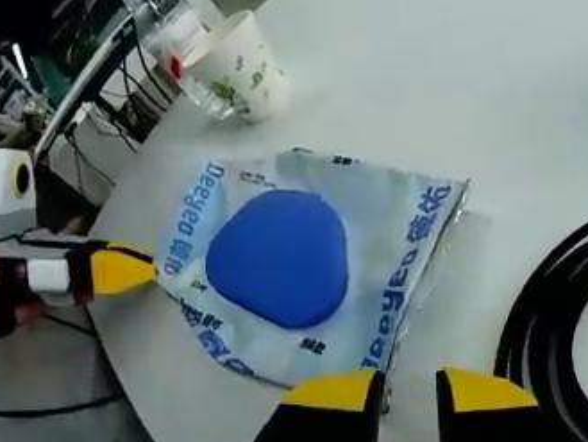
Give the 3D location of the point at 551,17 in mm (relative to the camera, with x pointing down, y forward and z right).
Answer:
(-140, 184, 167)

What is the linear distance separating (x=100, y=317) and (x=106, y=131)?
1.426 metres

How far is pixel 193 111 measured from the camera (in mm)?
459

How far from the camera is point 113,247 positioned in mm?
255

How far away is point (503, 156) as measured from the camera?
0.160 m

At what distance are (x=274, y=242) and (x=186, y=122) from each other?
0.308m

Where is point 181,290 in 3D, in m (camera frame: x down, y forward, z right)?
(0.046, 0.245, -0.077)

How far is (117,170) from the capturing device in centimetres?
149.2

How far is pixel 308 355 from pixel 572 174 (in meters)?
0.148

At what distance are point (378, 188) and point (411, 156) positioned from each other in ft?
0.108

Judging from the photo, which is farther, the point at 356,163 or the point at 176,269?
the point at 176,269

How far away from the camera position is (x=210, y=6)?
1.713 meters

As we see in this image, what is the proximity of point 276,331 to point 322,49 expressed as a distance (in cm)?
26.8

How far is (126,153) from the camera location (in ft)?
4.871

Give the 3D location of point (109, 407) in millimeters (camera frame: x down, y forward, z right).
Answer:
(164, 284, -177)

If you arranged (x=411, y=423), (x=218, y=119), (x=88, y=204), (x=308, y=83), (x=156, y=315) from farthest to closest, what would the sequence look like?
1. (x=88, y=204)
2. (x=218, y=119)
3. (x=308, y=83)
4. (x=156, y=315)
5. (x=411, y=423)

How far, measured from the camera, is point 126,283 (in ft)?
0.817

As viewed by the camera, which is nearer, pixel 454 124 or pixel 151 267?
pixel 454 124

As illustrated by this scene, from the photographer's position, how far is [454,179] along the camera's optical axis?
172 mm

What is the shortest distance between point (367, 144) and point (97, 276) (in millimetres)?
205

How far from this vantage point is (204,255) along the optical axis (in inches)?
9.69

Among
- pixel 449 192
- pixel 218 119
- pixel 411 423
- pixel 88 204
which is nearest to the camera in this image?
pixel 411 423

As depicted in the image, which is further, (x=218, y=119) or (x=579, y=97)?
(x=218, y=119)
